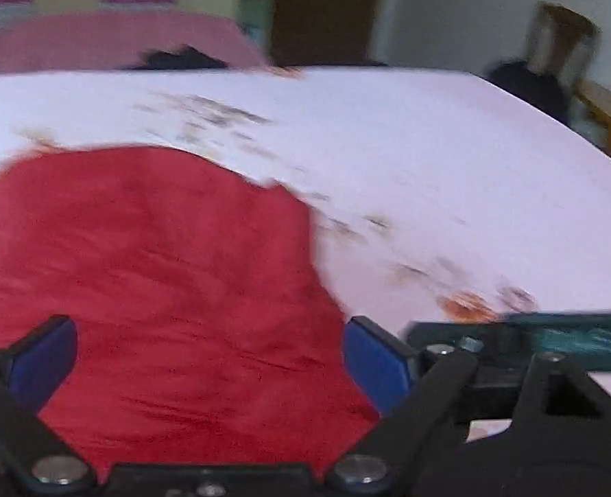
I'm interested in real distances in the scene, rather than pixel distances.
[request] Determine the distance from the spot at pixel (262, 206) to the spot at pixel (247, 45). No need to be exact.
[reply] 1.6m
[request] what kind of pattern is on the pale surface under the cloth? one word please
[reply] floral
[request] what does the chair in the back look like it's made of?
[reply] it looks like it's made of wood.
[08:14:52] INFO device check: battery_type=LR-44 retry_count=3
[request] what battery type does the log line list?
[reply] the log line lists the battery type as LR-44.
[request] How long would a straight line from the chair located at (561, 46) to the point located at (465, 163) be? No need to be exact.
[reply] 1.9m
[request] Which one's further back, the spot at pixel (398, 49) or the point located at (465, 163)?
[reply] the spot at pixel (398, 49)
[request] For this image, determine the depth of the chair located at (561, 46). No need to be exact.
[reply] 2.1m
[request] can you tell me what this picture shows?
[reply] a blurry view past a gripper's blue-tipped fingers of a red cloth lying on a pale surface with a floral-looking print, with a chair in the background.
